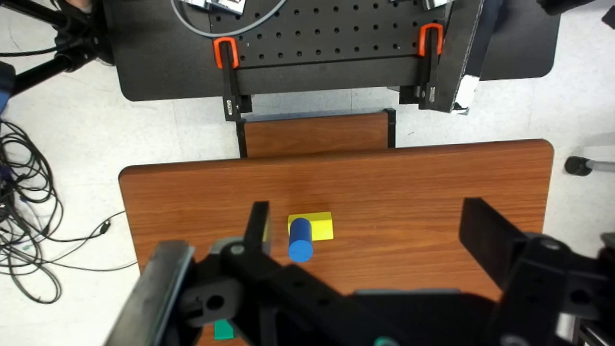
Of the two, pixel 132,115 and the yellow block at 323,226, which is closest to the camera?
The yellow block at 323,226 is closer to the camera.
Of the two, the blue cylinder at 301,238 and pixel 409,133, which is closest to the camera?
The blue cylinder at 301,238 is closer to the camera.
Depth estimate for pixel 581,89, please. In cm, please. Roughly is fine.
Roughly 114 cm.
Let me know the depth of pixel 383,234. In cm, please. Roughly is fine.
It's 50 cm away.
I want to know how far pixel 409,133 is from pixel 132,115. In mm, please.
My estimate is 962 mm.
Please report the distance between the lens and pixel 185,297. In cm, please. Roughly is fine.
It's roughly 10 cm from the lens.
